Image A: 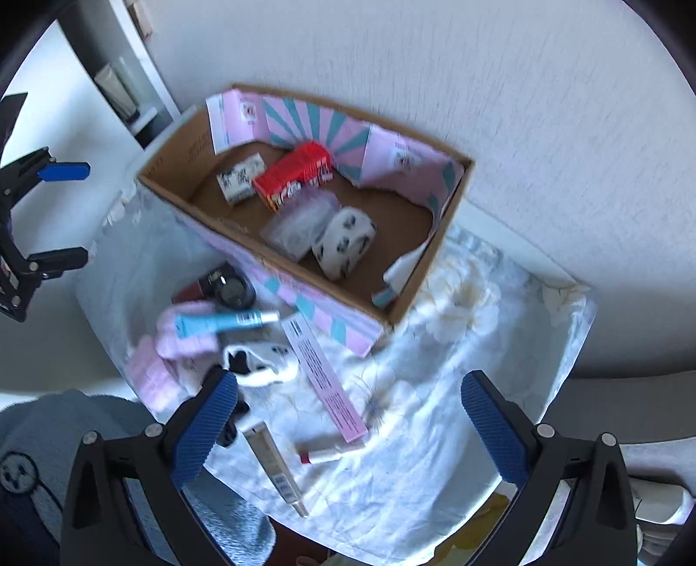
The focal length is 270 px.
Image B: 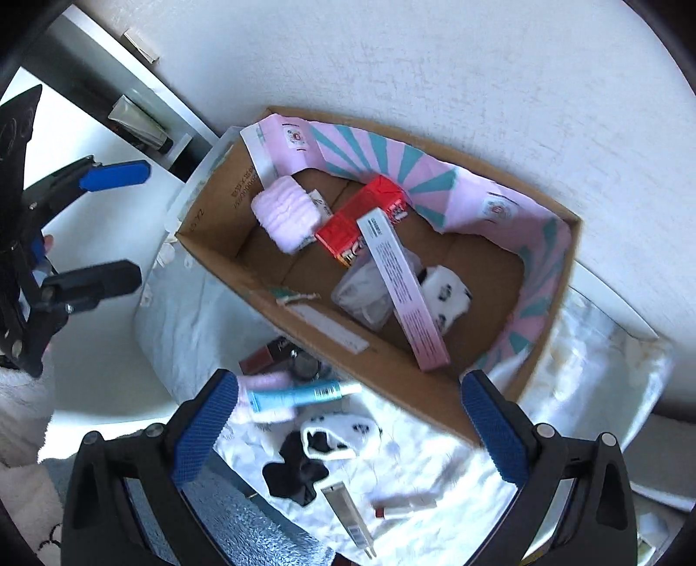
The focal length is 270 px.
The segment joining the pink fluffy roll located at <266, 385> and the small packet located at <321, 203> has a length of 8 inches.
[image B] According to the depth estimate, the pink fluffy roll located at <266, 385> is 9 inches from the camera.
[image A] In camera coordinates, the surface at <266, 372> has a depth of 10 inches.
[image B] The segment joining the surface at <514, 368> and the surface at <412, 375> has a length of 3 inches.
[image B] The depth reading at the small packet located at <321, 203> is 11 inches.
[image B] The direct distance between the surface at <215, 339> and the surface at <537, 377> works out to 14 inches.
